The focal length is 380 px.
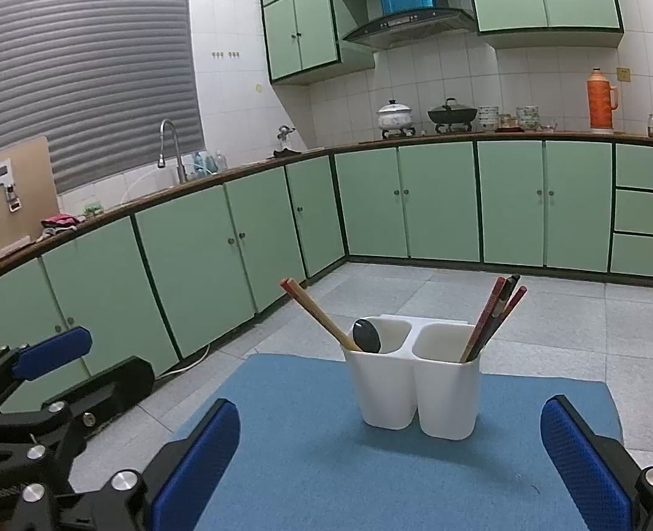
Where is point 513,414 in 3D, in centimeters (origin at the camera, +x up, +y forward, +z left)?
(-18.3, 39.4, -22.6)

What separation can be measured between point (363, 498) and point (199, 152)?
2256mm

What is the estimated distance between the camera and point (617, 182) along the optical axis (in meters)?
1.395

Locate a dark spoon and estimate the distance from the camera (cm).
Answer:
(367,336), 43.5 cm

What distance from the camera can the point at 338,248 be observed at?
2526 millimetres

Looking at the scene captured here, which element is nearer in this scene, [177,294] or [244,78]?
[177,294]

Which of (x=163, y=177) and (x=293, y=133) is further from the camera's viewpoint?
(x=293, y=133)

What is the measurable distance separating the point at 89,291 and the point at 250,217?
89.0 centimetres

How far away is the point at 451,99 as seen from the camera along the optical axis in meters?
2.018

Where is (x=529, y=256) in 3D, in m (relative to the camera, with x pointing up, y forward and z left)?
(0.060, 1.842, -1.100)

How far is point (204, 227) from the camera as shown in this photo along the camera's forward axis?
5.498ft

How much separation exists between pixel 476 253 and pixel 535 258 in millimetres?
351

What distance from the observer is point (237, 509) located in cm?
34.5

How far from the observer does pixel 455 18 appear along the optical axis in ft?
5.640

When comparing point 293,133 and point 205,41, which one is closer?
point 205,41

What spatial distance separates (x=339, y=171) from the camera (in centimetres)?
239.2

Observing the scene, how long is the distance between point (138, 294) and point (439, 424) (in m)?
1.402

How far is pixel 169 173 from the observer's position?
6.759 ft
